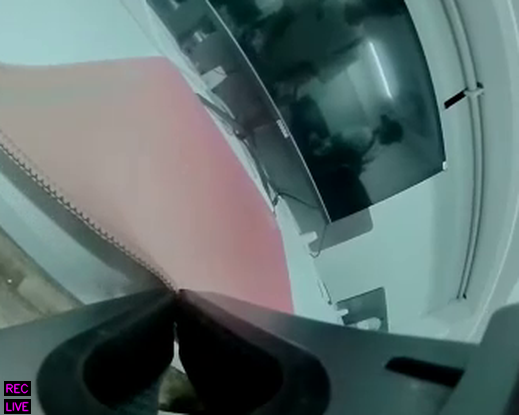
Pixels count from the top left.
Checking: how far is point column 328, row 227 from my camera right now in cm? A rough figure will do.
Approximately 87 centimeters
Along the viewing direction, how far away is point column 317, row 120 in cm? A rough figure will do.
Approximately 51 centimeters
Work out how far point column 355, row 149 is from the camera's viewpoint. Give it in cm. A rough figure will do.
Approximately 56 centimeters
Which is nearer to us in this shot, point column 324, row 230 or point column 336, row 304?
Point column 324, row 230
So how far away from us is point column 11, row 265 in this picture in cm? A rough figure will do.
Approximately 49 centimeters
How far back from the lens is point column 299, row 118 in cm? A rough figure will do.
Approximately 51 centimeters
